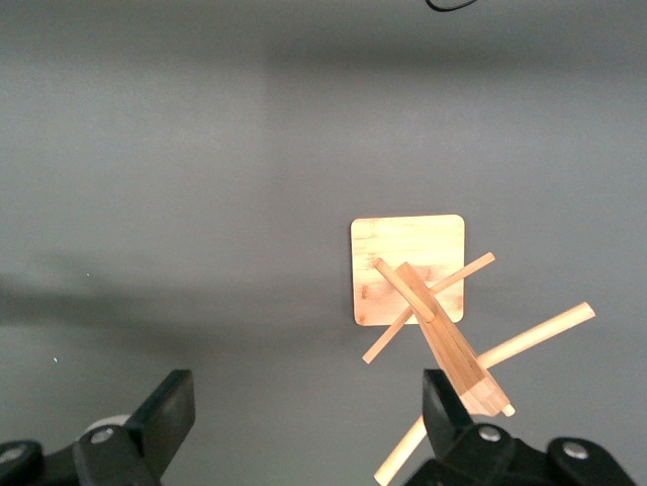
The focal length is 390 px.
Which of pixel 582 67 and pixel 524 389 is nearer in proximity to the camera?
pixel 582 67

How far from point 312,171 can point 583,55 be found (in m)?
0.395

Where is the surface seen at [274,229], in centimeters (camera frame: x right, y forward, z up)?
(-7.6, 57.6, 2.2)

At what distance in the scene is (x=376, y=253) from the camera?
56.7 cm

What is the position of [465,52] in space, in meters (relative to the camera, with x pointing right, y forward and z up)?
(0.188, 0.524, 0.259)

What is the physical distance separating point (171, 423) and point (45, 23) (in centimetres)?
64.5

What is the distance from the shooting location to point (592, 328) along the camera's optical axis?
581mm

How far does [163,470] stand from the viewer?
127 millimetres

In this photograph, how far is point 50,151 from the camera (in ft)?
1.871

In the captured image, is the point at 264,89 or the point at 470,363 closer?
the point at 470,363

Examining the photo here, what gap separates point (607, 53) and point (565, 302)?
346 millimetres

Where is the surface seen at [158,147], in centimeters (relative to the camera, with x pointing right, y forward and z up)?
(-24.3, 56.2, 14.0)

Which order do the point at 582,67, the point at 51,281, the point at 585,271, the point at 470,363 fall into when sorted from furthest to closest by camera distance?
1. the point at 51,281
2. the point at 585,271
3. the point at 582,67
4. the point at 470,363

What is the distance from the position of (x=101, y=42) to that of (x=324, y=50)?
0.311m

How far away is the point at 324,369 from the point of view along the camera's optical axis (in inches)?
24.01

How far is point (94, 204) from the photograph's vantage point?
1.906 ft

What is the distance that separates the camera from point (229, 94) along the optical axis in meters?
0.545

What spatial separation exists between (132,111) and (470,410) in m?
0.564

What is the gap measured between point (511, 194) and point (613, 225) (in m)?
0.154

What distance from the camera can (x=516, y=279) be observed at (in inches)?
22.56

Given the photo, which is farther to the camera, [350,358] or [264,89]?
[350,358]

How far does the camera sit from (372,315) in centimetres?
58.7

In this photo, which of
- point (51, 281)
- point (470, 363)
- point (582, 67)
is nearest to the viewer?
point (470, 363)
